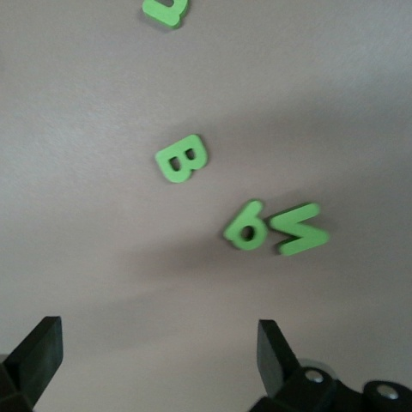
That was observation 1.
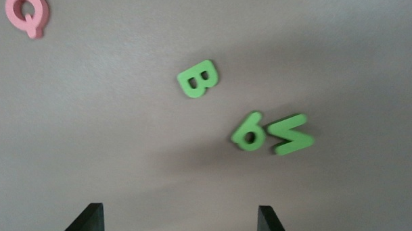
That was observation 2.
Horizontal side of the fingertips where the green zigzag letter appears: right
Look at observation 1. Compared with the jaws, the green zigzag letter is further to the right in the image.
